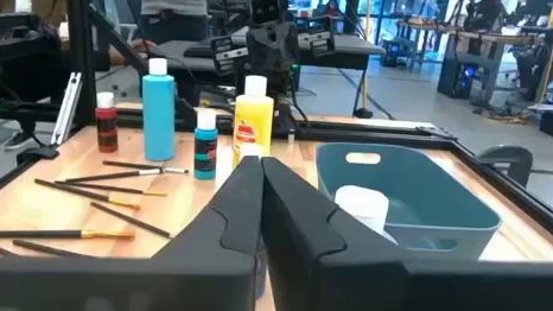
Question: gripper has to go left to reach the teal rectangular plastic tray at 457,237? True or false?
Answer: false

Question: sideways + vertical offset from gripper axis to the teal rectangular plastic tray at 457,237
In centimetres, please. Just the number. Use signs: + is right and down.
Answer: [19.5, 15.4]

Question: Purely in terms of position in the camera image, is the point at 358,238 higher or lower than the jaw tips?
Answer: lower

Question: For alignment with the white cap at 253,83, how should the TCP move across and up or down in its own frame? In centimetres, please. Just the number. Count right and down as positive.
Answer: [2.1, 6.0]

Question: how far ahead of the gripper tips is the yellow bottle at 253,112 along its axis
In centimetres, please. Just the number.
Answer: 36.9

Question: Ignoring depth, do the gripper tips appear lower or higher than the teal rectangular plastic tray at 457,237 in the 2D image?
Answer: higher

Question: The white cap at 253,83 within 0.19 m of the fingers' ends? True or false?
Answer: false

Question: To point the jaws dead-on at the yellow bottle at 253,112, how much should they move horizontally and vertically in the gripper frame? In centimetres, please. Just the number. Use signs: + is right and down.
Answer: [2.0, 9.2]

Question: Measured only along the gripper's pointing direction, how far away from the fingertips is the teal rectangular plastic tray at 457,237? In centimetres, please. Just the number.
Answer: 19.3

